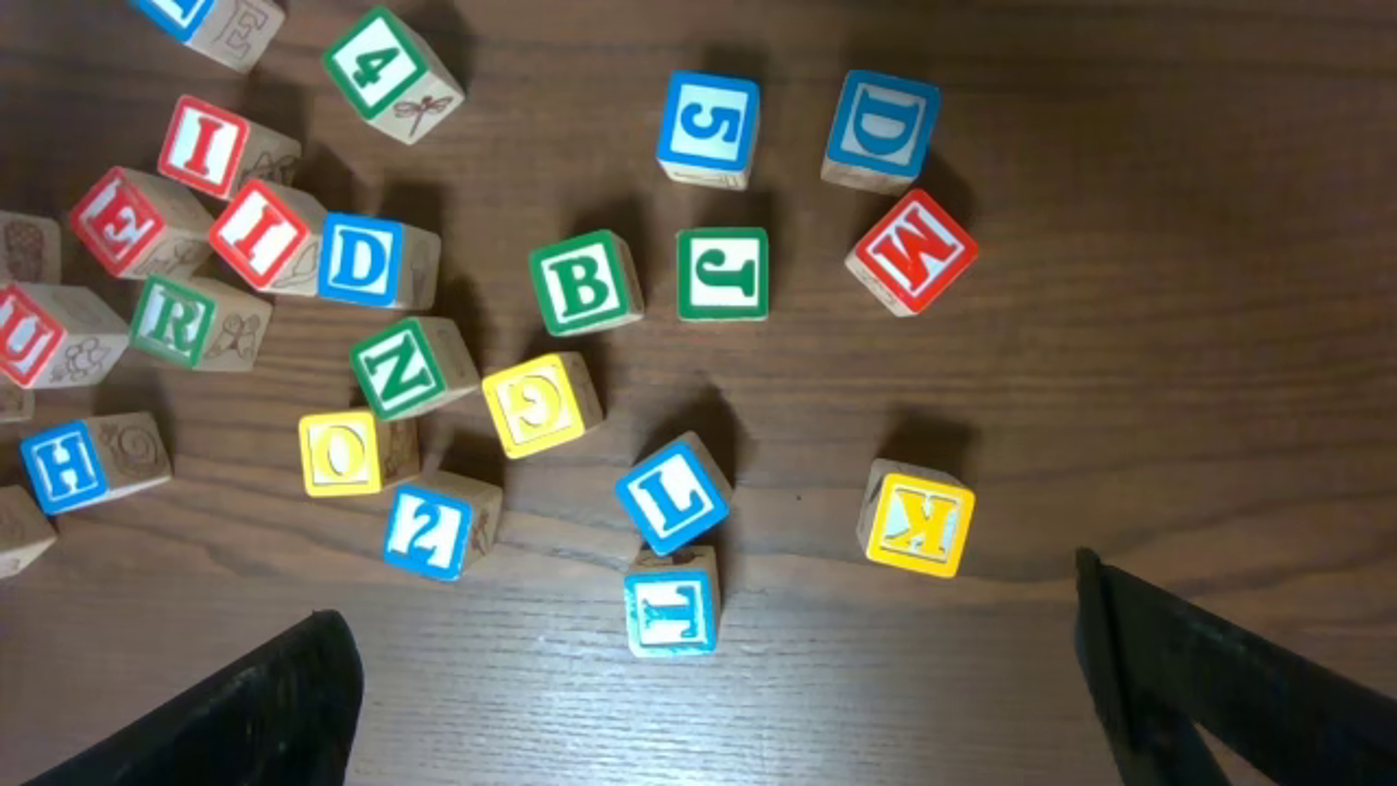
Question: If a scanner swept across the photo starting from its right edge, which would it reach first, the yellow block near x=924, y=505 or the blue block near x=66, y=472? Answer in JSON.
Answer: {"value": "the yellow block"}

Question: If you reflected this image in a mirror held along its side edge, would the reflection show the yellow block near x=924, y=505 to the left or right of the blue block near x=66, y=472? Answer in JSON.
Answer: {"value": "left"}

